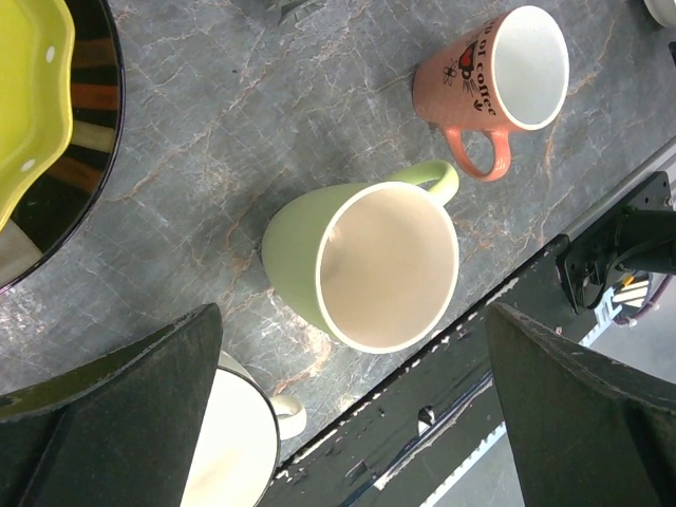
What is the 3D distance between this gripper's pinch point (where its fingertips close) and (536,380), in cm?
6.2

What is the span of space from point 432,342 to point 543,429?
0.883 ft

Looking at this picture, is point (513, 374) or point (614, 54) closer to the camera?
point (513, 374)

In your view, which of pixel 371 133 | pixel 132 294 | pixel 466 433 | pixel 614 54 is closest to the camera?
pixel 132 294

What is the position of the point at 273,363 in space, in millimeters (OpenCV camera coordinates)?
(-42, 72, 300)

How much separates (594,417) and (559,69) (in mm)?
261

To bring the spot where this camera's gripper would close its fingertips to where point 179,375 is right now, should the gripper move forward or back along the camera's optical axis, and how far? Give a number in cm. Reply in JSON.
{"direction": "back", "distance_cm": 3.5}

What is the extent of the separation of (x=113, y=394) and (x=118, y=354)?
1.9 centimetres

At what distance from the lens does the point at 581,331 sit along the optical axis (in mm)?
457

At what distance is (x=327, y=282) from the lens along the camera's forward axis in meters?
0.30

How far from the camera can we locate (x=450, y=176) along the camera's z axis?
24.2 centimetres

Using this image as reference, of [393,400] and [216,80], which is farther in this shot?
[393,400]

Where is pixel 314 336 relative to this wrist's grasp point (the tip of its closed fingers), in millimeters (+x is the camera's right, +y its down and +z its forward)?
(-21, 37, 163)

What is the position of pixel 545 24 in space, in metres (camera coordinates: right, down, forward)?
(0.124, -0.137, 0.265)

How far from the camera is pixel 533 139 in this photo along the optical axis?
395 mm

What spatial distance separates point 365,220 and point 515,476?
1.064 feet

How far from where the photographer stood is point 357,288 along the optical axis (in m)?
0.28

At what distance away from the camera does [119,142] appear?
0.22 metres

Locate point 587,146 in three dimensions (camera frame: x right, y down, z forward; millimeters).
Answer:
(244, -105, 433)

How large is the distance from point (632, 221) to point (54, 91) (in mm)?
479

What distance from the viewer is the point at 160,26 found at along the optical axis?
9.71 inches

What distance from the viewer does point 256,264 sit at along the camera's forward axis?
0.943ft

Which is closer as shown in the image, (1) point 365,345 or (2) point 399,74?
(1) point 365,345

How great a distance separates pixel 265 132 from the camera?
0.920 feet

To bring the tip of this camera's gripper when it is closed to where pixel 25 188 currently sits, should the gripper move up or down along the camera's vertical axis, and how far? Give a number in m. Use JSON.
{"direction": "up", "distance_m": 0.046}

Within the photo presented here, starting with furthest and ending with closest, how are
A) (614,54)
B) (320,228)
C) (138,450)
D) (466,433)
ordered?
(614,54), (466,433), (320,228), (138,450)
